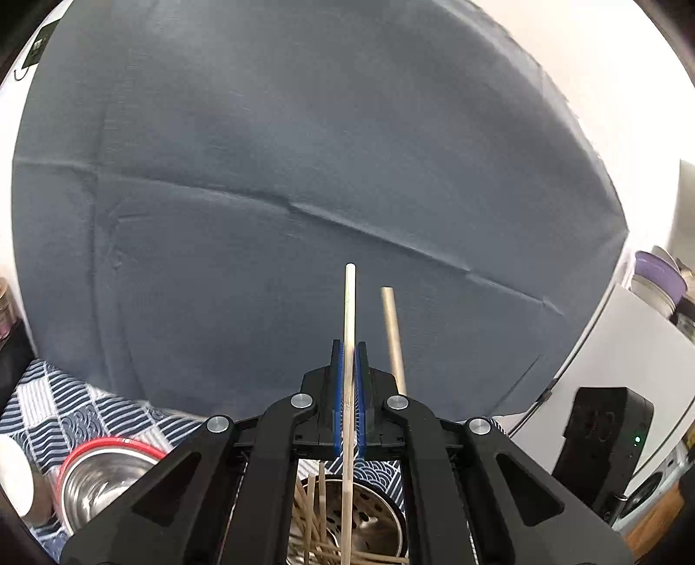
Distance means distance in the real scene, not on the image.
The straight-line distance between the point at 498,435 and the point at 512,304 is 346 millimeters.
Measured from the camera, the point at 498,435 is 57 millimeters away.
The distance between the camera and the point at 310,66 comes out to 157 millimeters.
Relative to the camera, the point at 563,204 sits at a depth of 281 millimeters.
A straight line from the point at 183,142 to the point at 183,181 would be 32 millimeters long.
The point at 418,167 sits 216 millimeters from the camera.
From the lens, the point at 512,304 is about 338 millimeters away.
